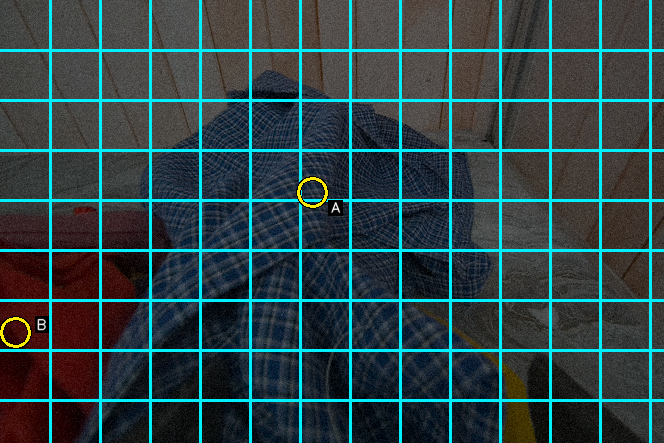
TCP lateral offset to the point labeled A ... left: 2.4 centimeters
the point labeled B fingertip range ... 11.2 centimeters
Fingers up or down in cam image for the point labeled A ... up
